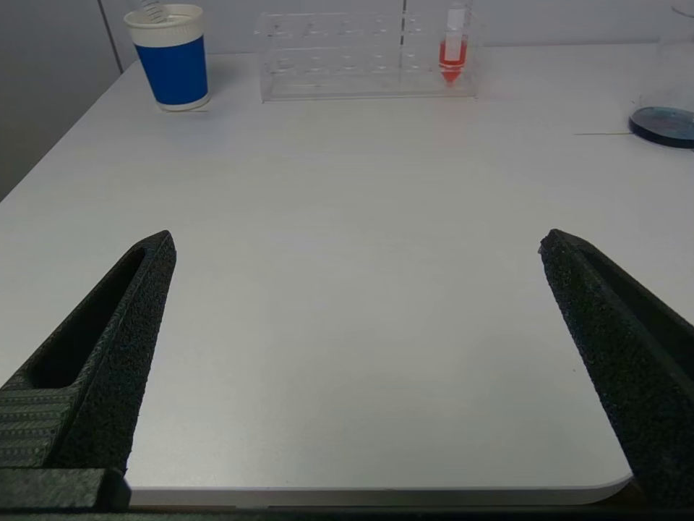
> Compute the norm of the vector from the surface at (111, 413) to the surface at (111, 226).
Around 30.2 cm.
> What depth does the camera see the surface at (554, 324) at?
Around 27.2 cm.
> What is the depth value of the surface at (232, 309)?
Around 28.0 cm.
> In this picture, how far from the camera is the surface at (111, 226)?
Around 34.4 cm.
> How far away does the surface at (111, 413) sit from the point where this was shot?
Around 8.1 cm.
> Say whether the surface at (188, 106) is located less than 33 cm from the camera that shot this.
No.
